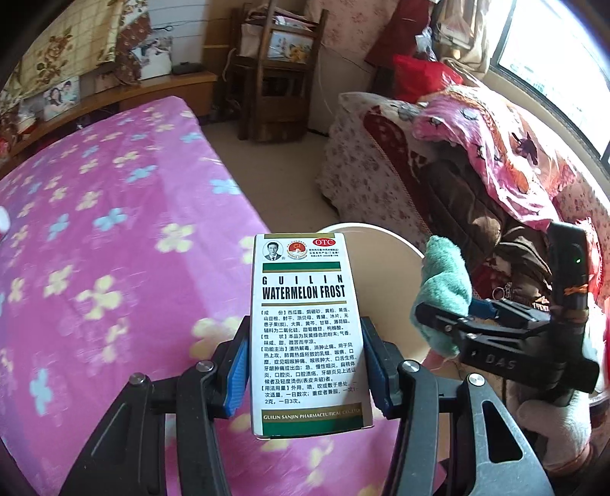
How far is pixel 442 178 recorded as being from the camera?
0.46 m

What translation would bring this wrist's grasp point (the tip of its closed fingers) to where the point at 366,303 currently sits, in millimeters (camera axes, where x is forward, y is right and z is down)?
(400, 146, 62)

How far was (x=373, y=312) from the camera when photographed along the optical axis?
20.70 inches

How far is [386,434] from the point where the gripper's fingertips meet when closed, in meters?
0.11

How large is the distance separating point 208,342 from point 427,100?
92.6cm

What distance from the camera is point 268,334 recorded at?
97mm

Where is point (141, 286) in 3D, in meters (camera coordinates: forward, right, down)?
(0.161, -0.136, 0.020)

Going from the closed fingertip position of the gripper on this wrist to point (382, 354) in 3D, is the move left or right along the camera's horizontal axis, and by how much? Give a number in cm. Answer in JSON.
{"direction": "right", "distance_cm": 3.2}

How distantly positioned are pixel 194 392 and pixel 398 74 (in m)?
1.08

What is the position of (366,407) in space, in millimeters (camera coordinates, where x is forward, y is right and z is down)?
(83, 26, 61)

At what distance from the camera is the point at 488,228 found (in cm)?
41.9

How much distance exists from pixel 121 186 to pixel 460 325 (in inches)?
15.19

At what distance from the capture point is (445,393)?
63 mm

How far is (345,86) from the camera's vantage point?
1169mm

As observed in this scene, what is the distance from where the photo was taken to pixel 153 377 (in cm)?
12.4

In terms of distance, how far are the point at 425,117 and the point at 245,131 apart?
1074 millimetres

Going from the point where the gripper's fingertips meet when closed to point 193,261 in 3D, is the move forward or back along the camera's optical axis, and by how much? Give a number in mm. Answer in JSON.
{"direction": "forward", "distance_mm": 58}

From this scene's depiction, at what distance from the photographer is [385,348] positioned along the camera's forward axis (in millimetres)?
89

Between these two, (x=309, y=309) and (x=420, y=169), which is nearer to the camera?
(x=309, y=309)

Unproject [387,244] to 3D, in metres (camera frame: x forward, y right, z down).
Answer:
(0.409, 0.153, -0.033)

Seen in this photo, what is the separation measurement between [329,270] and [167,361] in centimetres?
12.9

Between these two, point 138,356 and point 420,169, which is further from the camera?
point 420,169

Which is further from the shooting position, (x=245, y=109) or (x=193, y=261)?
(x=245, y=109)

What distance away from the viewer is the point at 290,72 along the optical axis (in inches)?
39.94

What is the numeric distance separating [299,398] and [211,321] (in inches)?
4.11

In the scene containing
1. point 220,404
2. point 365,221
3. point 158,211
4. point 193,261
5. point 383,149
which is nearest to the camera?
point 220,404

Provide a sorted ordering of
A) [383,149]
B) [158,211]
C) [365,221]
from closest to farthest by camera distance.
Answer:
[158,211]
[383,149]
[365,221]
